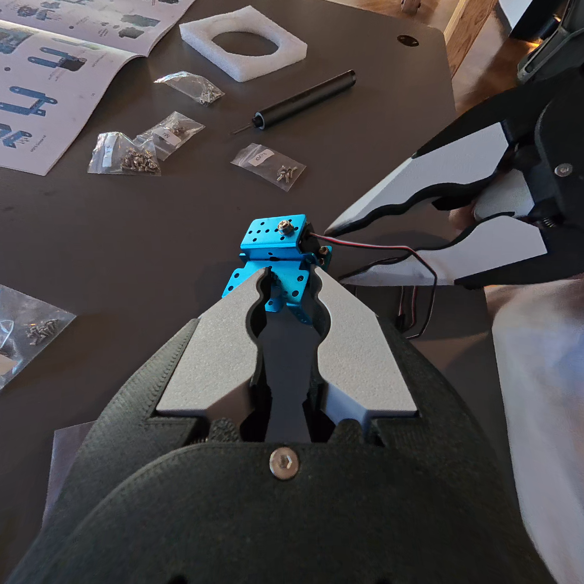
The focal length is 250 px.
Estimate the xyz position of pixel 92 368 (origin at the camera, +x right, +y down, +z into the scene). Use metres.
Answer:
(-0.125, 0.048, 0.153)

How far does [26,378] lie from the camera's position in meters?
0.15

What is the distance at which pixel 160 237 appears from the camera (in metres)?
0.20

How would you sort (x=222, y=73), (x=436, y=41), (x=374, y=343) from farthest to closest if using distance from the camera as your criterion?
1. (x=436, y=41)
2. (x=222, y=73)
3. (x=374, y=343)

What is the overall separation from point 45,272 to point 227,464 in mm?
211

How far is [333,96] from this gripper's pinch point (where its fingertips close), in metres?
0.28

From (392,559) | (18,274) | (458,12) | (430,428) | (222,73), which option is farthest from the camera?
(458,12)

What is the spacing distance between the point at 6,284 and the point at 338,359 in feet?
0.76

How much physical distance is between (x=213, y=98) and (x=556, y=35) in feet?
9.10

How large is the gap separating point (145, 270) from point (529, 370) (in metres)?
0.28

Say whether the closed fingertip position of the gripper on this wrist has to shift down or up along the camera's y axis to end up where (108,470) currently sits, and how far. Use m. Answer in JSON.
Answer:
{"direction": "down", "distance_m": 0.053}

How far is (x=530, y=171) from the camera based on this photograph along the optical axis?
0.415ft

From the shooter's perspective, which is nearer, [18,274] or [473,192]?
[473,192]

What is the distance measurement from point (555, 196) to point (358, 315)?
0.12 metres

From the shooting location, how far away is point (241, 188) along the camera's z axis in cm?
22.8

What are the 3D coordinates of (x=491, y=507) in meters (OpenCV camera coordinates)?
(0.038, 0.041, 0.047)

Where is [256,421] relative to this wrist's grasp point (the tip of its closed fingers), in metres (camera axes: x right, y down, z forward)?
(-0.022, 0.095, -0.001)

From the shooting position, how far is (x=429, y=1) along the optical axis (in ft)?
10.48

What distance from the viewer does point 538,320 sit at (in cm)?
17.2

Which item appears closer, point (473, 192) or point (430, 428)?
point (430, 428)

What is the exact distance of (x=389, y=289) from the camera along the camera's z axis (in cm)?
20.1

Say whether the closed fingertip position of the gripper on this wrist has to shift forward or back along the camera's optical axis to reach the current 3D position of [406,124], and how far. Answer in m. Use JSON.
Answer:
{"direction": "forward", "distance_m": 0.146}

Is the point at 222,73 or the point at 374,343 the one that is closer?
the point at 374,343

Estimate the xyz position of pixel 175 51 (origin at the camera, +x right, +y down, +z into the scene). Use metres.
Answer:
(-0.145, -0.300, 0.306)

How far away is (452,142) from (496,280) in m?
0.08

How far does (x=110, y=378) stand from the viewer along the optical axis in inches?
5.98

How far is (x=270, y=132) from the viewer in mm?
264
